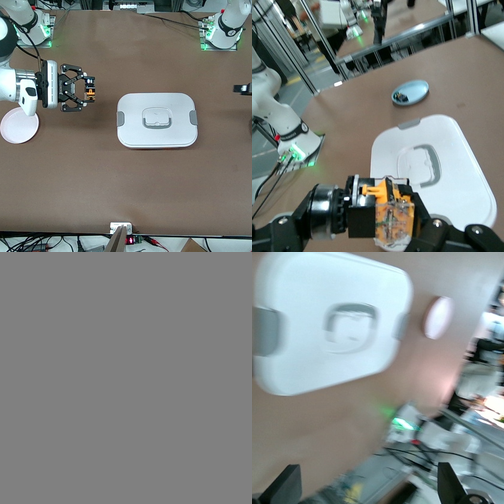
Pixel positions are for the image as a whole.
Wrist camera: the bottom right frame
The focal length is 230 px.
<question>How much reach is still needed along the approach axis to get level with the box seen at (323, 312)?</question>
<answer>Approximately 21.8 centimeters.</answer>
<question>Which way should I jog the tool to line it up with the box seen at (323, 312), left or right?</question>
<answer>Left.</answer>
